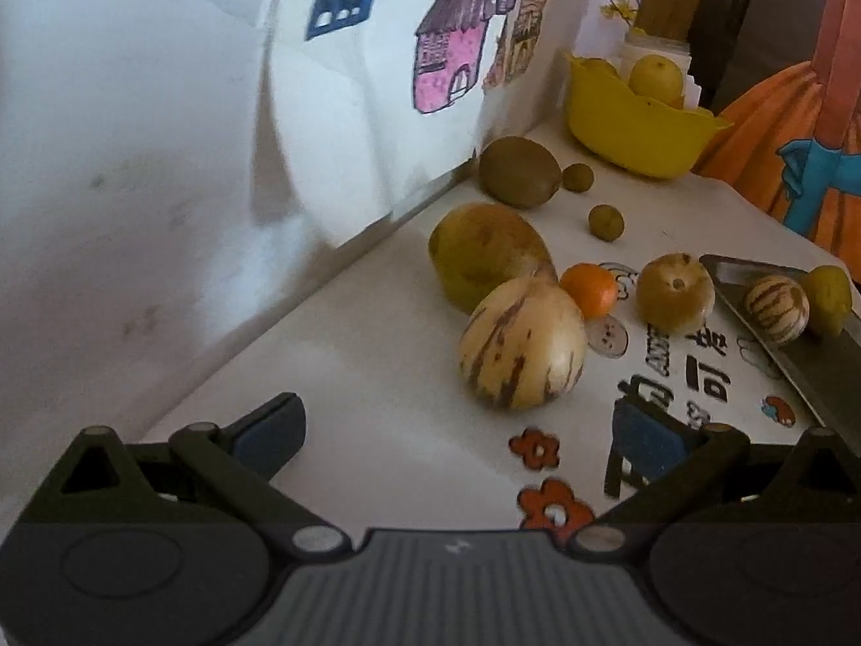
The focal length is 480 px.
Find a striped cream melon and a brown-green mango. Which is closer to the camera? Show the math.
Striped cream melon: pixel (521, 345), depth: about 17.2 cm
Brown-green mango: pixel (488, 251), depth: about 21.2 cm
Depths: 17.2 < 21.2
Answer: striped cream melon
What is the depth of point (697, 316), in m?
0.254
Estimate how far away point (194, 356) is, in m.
0.159
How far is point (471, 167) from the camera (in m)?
0.369
